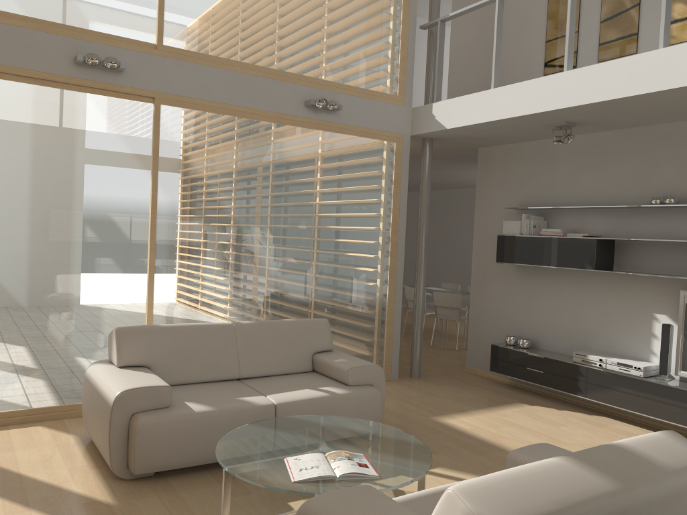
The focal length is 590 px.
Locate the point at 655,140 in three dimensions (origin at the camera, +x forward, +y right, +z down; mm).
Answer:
(5363, 2815, -1055)

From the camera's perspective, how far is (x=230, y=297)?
5.47m

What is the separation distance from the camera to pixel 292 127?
5.72 meters

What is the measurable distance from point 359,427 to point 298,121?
3.18 m

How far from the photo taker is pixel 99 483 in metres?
3.58

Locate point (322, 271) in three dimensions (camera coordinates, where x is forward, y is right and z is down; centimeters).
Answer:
(600, -21, 14)

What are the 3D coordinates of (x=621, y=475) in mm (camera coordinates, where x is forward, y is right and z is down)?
(1992, 931, 729)

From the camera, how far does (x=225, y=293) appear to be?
544 cm

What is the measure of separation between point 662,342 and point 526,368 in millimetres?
1388

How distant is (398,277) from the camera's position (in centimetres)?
654

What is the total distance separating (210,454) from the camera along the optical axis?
3.77 meters

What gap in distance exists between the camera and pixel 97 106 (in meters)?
4.78

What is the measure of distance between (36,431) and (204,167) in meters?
2.49

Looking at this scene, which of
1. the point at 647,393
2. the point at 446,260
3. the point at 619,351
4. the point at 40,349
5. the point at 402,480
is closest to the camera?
the point at 402,480

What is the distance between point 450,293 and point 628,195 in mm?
4048

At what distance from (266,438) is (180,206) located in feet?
8.12

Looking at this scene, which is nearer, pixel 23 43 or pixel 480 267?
pixel 23 43

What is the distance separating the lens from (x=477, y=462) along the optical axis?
4230mm

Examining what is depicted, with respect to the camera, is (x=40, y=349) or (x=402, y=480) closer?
(x=402, y=480)

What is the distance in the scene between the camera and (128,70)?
4.87 m

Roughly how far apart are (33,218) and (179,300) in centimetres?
132

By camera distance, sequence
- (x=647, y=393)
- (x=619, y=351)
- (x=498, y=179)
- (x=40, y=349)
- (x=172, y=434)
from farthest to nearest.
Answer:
(x=498, y=179), (x=619, y=351), (x=647, y=393), (x=40, y=349), (x=172, y=434)

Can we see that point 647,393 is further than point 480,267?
No
